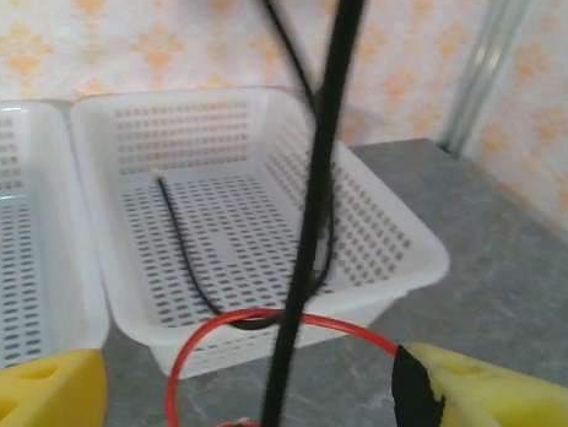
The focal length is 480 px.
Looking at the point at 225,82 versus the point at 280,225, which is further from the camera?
the point at 225,82

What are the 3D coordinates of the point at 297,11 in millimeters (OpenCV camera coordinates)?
(16, -244, 576)

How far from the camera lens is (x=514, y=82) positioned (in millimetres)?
722

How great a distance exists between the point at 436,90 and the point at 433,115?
0.154ft

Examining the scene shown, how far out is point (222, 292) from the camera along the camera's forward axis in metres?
0.456

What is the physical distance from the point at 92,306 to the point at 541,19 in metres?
0.679

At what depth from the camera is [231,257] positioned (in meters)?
0.497

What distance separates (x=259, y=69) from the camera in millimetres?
601

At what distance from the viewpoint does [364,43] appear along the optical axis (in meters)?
0.646

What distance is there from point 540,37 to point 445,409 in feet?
2.413

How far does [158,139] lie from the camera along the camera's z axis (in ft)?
1.858

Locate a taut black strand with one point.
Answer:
(340, 81)

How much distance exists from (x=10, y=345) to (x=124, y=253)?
124mm

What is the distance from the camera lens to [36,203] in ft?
1.650

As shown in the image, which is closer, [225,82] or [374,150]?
[225,82]

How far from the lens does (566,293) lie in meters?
0.549

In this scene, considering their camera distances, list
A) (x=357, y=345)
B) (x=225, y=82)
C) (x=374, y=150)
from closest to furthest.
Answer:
1. (x=357, y=345)
2. (x=225, y=82)
3. (x=374, y=150)

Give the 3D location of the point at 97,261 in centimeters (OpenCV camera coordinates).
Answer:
(-13.0, 3.4, 32.8)
